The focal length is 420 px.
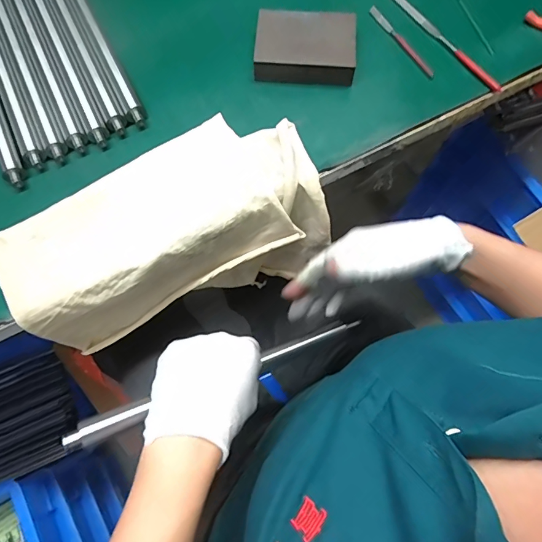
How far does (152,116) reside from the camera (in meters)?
0.413

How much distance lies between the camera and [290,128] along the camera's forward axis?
0.381 m

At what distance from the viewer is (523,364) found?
8.74 inches

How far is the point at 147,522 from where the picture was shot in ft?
0.851

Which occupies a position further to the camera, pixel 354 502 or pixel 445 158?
pixel 445 158

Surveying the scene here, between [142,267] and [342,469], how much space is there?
0.732 ft

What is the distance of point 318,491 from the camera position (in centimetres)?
22.3

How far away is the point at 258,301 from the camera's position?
25.52 inches

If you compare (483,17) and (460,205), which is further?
(460,205)

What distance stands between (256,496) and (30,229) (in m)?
0.277

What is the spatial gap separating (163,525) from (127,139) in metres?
0.324

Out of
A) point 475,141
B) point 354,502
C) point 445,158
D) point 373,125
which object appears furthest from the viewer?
point 445,158

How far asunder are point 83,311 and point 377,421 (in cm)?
25.6

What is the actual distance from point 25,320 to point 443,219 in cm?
35.9

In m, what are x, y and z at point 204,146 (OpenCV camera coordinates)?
(-0.061, -0.114, 0.384)

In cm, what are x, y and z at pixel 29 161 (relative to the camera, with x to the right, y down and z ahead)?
(-21.9, -9.9, 37.8)

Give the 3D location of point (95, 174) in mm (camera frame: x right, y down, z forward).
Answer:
(-171, -94, 407)

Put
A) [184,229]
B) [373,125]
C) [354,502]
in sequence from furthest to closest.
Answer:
[373,125] → [184,229] → [354,502]

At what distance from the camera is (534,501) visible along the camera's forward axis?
17.4 cm

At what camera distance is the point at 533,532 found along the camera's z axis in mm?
164

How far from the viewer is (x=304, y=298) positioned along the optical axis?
399mm

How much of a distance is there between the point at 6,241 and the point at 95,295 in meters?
0.087
